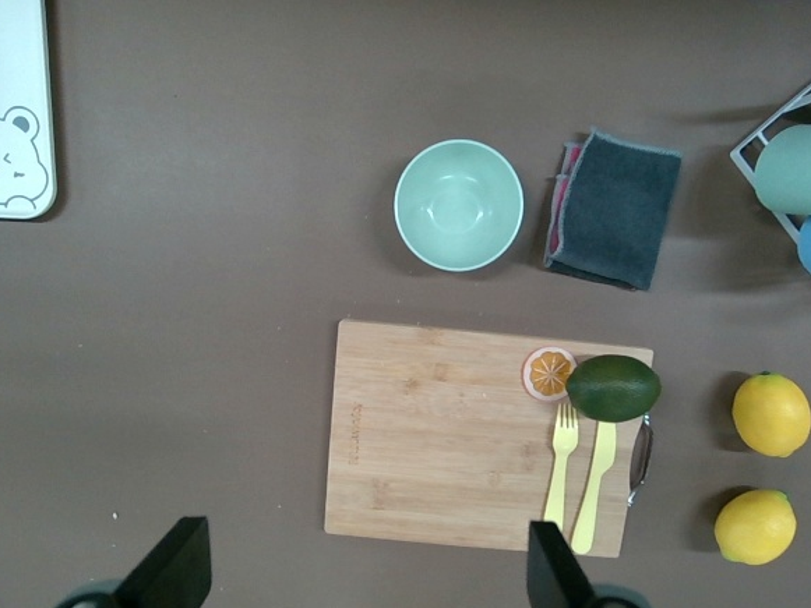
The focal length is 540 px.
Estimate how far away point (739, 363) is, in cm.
57.5
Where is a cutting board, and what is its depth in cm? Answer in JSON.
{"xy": [441, 459], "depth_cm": 58.0}
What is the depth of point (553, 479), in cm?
58.0
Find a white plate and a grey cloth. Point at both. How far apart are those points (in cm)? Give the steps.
White plate: pixel (7, 156), depth ~ 54.9 cm
Grey cloth: pixel (609, 222), depth ~ 53.4 cm
Gap in the image plane ~ 61.5 cm
Depth gap = 54.9 - 53.4 = 1.5 cm
Distance = sqrt(gap in the image plane**2 + depth gap**2) = sqrt(61.5**2 + 1.5**2) = 61.5 cm
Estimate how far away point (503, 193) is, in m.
0.522
